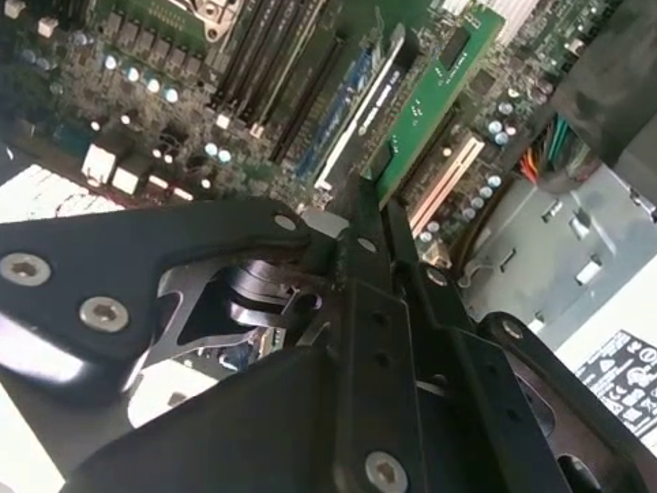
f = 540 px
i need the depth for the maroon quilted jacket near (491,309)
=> Can't see any maroon quilted jacket.
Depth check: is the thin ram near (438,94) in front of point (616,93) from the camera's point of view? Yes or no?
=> Yes.
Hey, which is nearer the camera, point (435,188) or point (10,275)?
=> Point (10,275).
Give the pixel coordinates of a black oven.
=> No black oven in this image.
